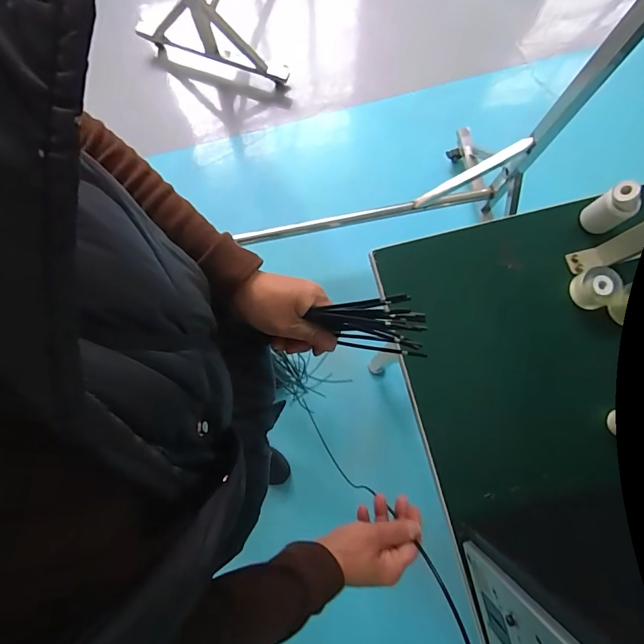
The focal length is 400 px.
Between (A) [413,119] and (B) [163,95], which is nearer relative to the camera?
(A) [413,119]

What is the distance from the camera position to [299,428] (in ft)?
3.81

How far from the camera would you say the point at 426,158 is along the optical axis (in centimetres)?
142.0

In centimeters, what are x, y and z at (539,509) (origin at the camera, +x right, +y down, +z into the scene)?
(25.4, 21.9, 46.8)

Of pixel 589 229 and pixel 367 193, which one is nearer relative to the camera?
pixel 589 229

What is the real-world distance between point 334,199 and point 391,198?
0.662 ft

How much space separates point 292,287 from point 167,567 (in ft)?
0.82

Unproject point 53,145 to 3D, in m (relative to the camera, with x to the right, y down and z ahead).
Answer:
(-0.063, -0.042, 0.095)

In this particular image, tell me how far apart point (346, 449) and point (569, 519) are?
703mm

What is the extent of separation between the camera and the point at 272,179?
55.97 inches

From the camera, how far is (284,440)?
1171 mm

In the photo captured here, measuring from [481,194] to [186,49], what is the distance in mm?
1141

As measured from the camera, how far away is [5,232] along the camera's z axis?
0.09 m

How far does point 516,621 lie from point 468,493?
0.16m

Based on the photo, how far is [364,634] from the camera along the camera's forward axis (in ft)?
4.73

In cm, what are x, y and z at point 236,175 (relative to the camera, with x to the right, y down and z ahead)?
(-30.2, -51.8, 142.3)

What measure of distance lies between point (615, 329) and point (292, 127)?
124.8 centimetres

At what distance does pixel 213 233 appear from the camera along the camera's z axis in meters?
0.36

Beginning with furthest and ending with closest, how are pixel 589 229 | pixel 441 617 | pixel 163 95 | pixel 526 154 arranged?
pixel 163 95
pixel 441 617
pixel 526 154
pixel 589 229

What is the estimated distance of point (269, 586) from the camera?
36.1 cm

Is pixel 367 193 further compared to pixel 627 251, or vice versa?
pixel 367 193

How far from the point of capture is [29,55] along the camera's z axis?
0.09 m

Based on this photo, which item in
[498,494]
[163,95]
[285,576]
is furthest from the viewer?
[163,95]
